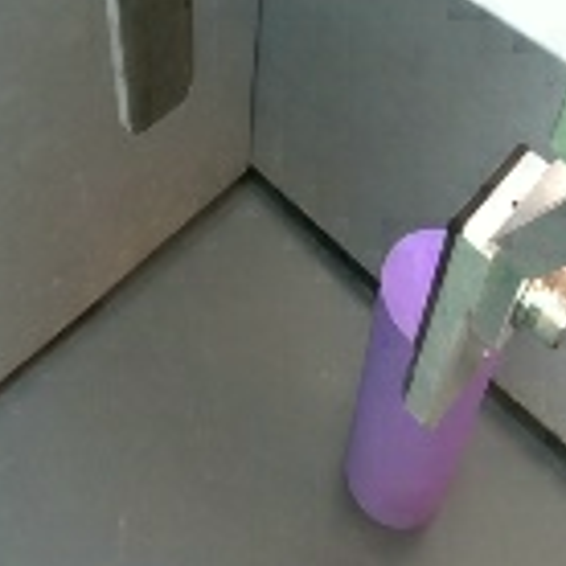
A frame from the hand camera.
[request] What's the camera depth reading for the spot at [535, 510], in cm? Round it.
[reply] 32 cm.
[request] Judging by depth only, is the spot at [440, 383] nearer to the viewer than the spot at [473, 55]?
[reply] Yes.
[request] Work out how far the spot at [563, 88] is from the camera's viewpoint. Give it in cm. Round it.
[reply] 34 cm.
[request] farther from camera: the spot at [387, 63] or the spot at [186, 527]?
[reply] The spot at [387, 63].
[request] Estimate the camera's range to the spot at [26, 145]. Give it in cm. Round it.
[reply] 33 cm.
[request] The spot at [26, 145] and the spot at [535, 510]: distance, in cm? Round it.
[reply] 29 cm.
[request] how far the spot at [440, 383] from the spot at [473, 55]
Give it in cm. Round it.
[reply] 27 cm.
